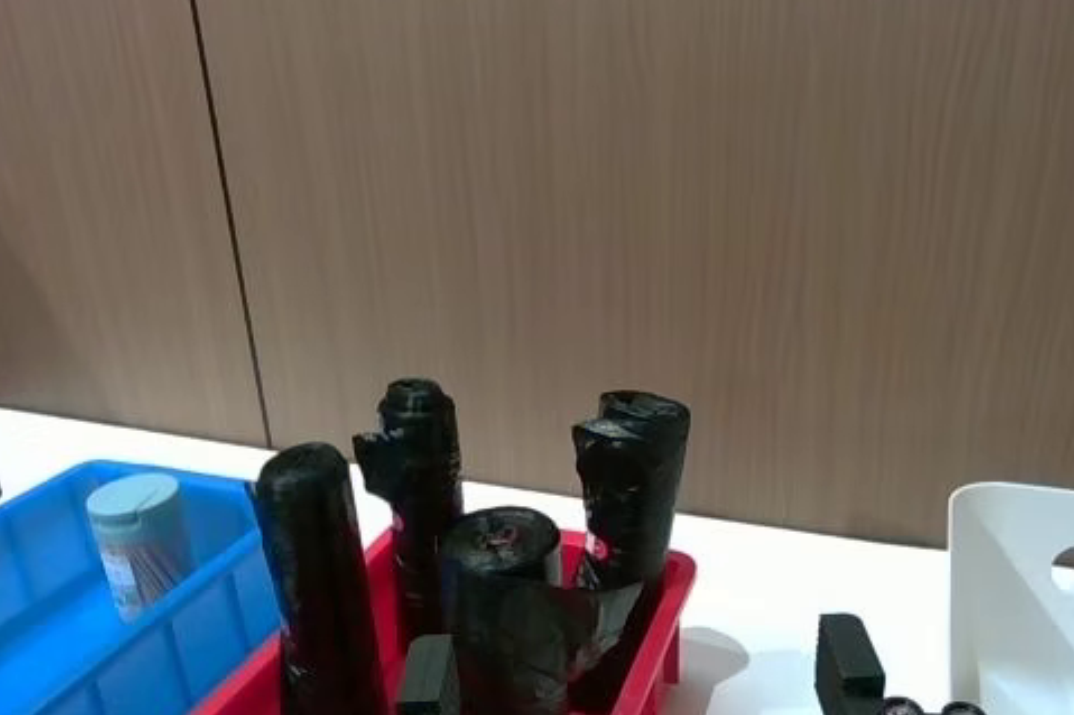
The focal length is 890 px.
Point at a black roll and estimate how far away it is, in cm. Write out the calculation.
Pixel: (303, 507)
Edge pixels: (279, 601), (366, 588)
Apparent size = √((366 - 279)² + (601 - 588)²) = 88 px
True size ≈ 3.6 cm
Distance = focal length × true size / apparent size = 890 × 3.6 / 88 = 36.4 cm
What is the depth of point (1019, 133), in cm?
50.2
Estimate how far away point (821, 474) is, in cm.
61.7
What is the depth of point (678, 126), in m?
0.562
